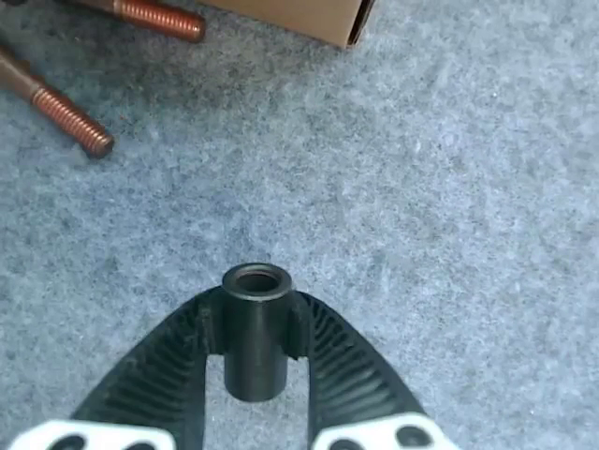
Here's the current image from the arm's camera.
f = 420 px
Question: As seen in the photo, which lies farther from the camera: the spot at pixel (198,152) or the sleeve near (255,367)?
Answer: The spot at pixel (198,152).

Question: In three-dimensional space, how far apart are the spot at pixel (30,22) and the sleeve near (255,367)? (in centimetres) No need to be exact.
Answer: Roughly 15 cm.

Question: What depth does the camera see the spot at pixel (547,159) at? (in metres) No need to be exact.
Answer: Roughly 0.16 m.

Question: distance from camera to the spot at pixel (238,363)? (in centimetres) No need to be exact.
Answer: Roughly 12 cm.

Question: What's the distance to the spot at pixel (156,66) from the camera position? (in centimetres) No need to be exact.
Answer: Roughly 16 cm.

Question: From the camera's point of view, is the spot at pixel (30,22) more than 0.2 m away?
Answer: No.

